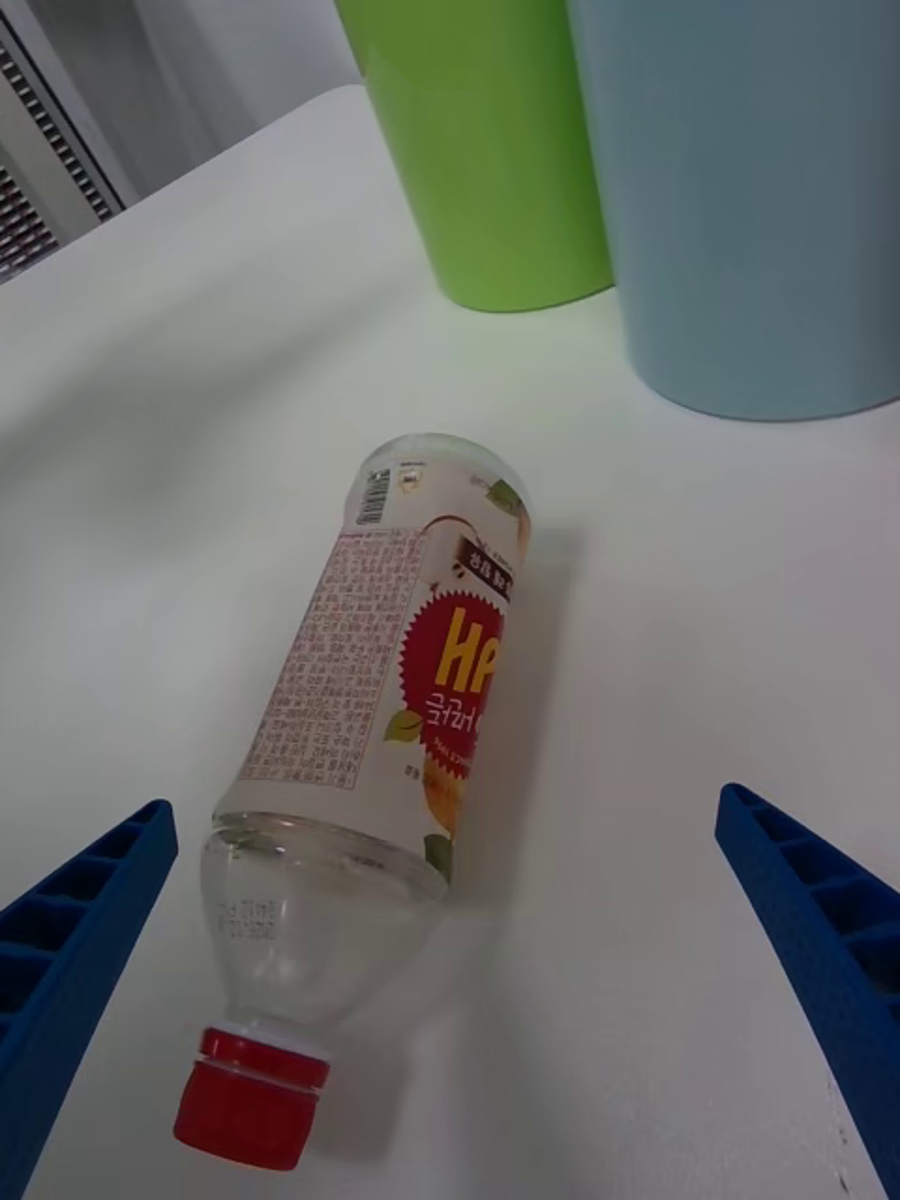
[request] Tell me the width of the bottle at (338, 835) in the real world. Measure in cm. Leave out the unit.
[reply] 5.9
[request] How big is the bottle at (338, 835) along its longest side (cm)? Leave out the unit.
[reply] 20.8
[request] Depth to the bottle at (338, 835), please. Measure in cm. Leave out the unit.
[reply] 18.0
